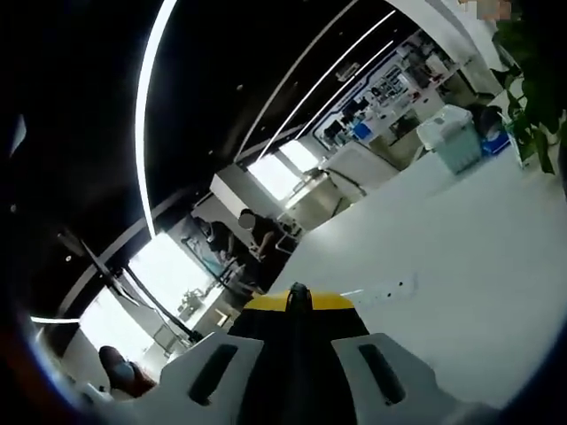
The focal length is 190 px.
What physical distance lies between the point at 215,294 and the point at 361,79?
6.345 meters

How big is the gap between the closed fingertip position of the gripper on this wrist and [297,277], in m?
0.698

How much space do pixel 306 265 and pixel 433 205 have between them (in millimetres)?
579

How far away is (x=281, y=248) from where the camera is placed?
2.158m

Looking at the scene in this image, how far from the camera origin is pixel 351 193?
2703 mm

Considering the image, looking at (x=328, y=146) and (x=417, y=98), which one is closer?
(x=417, y=98)

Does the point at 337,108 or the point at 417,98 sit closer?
the point at 417,98

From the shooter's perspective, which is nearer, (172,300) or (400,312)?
(400,312)

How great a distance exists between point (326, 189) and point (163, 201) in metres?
3.495

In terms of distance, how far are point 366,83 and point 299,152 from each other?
3072 mm

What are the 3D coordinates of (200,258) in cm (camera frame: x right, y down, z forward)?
(-101.4, 56.9, 179.7)

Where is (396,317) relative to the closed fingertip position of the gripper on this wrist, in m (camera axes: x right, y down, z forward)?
(0.178, 0.152, 0.136)

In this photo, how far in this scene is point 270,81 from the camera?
2975mm

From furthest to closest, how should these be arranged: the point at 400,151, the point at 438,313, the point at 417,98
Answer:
1. the point at 400,151
2. the point at 417,98
3. the point at 438,313

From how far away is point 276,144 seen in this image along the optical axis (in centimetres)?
548.8

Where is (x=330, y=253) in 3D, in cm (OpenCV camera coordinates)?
(14.3, 19.1, 72.2)

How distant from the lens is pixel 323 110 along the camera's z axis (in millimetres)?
5391

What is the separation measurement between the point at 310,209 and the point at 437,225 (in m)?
3.140

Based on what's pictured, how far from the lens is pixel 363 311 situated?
344mm

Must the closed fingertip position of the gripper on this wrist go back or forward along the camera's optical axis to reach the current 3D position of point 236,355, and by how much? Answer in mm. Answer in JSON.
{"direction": "back", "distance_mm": 81}

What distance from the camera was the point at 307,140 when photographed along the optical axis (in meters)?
5.554

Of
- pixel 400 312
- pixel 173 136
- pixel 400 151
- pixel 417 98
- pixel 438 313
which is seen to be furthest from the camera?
pixel 400 151

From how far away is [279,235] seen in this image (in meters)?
2.315

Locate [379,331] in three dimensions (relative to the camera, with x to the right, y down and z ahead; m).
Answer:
(0.160, 0.236, 0.266)

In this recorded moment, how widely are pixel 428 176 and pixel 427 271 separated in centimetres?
38.9

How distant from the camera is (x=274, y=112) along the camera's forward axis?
422.5 centimetres

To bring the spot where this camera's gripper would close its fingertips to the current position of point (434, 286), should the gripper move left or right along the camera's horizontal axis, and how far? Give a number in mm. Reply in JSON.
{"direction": "right", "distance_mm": 242}
